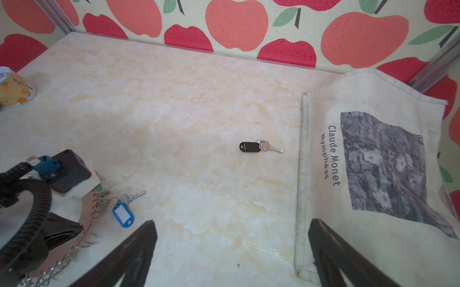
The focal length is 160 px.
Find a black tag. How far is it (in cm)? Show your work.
Position in the image: (246, 146)
Endpoints: (239, 147), (258, 147)
Apparent size = 258 - 239 = 19 px
Actual size: about 4.2 cm
Distance from the camera = focal length * actual size / apparent size = 160 * 4.2 / 19 = 35.4 cm
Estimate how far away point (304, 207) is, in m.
0.285
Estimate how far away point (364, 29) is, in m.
0.406
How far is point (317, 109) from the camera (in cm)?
35.0
